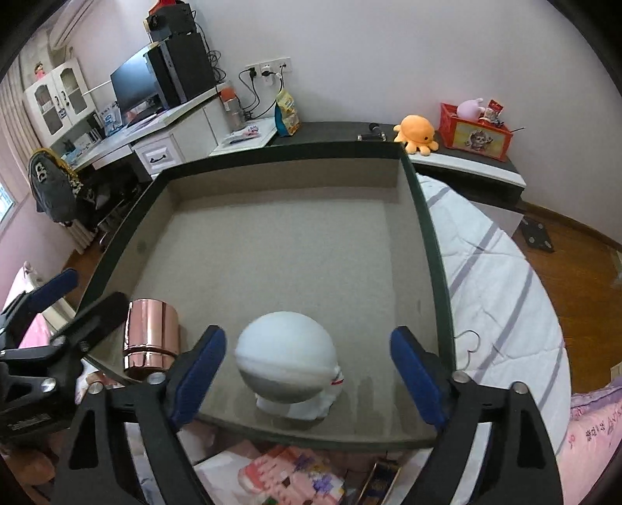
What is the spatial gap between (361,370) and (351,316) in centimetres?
3.9

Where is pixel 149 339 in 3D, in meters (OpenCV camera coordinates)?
(-0.108, 0.050, 0.134)

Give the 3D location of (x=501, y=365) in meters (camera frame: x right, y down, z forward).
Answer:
(0.140, 0.071, 0.118)

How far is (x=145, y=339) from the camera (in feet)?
0.43

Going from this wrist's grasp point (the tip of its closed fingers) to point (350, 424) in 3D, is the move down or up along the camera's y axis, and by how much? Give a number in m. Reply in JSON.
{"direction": "down", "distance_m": 0.059}

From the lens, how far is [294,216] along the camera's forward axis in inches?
9.03

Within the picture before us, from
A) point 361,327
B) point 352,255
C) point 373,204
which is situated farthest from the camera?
point 373,204

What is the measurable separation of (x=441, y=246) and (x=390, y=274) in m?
0.06

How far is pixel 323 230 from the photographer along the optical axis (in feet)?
0.70

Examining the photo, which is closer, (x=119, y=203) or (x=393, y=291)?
(x=393, y=291)

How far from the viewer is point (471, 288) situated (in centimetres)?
15.7

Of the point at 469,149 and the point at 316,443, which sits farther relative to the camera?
the point at 469,149

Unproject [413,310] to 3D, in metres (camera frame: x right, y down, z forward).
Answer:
(0.071, 0.029, 0.148)

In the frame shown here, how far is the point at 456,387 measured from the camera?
0.201ft

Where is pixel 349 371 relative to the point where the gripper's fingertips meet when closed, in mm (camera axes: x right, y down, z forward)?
(26, 31, 11)

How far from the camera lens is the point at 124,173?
128.7 centimetres

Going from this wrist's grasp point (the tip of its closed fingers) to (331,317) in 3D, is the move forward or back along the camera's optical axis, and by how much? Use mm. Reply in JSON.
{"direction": "forward", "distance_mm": 35}

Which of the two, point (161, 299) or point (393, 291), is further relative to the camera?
point (161, 299)

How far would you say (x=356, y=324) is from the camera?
159mm

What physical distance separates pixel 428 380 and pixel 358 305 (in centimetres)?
9.9

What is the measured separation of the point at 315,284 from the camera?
183 mm

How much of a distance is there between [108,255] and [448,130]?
1.18m

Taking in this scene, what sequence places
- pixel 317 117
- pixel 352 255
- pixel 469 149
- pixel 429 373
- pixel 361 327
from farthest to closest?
pixel 317 117, pixel 469 149, pixel 352 255, pixel 361 327, pixel 429 373

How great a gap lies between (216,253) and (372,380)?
174 millimetres

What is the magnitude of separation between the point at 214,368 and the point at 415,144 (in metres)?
1.01

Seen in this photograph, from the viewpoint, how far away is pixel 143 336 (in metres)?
0.13

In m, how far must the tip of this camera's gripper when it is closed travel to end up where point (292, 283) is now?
0.06
